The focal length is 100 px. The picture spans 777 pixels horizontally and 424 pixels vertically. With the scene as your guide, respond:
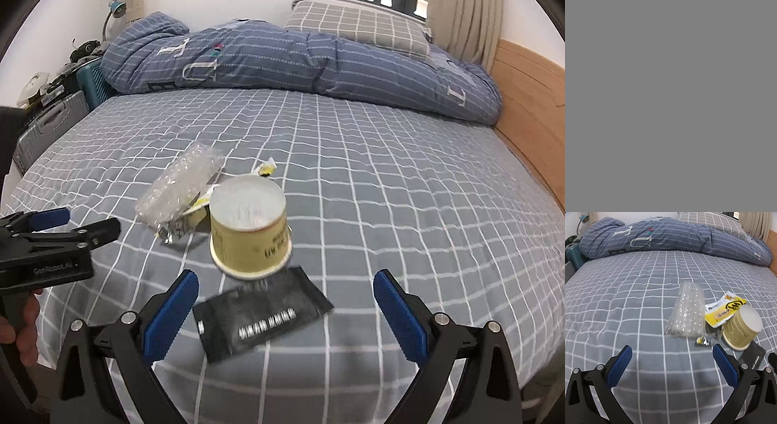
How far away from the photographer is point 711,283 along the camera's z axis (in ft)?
1.04

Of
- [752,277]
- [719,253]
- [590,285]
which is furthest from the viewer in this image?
[719,253]

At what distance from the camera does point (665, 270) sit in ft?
1.22

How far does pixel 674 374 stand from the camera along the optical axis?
0.508 feet

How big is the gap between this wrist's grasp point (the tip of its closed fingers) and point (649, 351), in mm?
67

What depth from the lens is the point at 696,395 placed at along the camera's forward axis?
0.418 ft

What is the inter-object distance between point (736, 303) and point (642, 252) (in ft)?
2.15

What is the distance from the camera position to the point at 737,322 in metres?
0.15

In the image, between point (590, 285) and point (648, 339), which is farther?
point (590, 285)

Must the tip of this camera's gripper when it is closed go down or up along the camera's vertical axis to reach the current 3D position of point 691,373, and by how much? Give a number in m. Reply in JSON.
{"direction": "down", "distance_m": 0.062}

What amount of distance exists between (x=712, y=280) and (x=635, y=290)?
0.899ft

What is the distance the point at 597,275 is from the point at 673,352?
0.52 m

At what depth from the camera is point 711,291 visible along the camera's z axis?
287 millimetres

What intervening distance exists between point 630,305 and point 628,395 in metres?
0.20

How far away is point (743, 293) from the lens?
300 millimetres

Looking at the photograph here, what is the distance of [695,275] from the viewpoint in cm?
35.9

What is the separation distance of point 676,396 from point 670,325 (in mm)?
139

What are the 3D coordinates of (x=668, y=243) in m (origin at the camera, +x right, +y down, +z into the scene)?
(-0.018, -0.477, 0.510)

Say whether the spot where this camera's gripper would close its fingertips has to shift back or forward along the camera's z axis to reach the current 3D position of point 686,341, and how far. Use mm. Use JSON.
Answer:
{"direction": "forward", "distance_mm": 64}

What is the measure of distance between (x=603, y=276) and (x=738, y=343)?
0.55 m

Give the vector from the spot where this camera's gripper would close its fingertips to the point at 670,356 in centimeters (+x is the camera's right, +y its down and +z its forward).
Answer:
(-0.2, 3.4, 4.5)

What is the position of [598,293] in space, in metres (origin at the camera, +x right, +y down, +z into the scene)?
(-0.257, -0.088, 0.281)

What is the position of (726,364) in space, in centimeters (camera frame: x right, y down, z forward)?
(5.0, 4.2, 7.2)

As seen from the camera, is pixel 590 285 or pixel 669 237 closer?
pixel 590 285

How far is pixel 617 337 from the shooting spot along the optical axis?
0.18 meters

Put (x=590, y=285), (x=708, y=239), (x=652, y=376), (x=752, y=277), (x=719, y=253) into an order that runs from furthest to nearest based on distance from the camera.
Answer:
(x=719, y=253) → (x=708, y=239) → (x=752, y=277) → (x=590, y=285) → (x=652, y=376)
